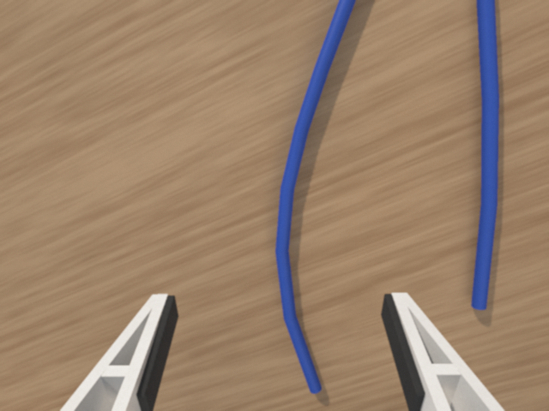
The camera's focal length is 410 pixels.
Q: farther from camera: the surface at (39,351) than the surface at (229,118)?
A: Yes.
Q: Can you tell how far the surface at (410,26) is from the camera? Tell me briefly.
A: Its depth is about 13.5 cm.
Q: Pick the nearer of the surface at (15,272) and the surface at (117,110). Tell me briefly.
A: Going with the surface at (117,110).
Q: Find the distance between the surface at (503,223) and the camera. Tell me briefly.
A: About 14.6 cm from the camera.
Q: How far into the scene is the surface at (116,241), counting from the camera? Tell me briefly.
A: Looks like 16.9 cm.
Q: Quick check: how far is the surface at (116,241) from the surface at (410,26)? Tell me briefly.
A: They're about 13.6 cm apart.
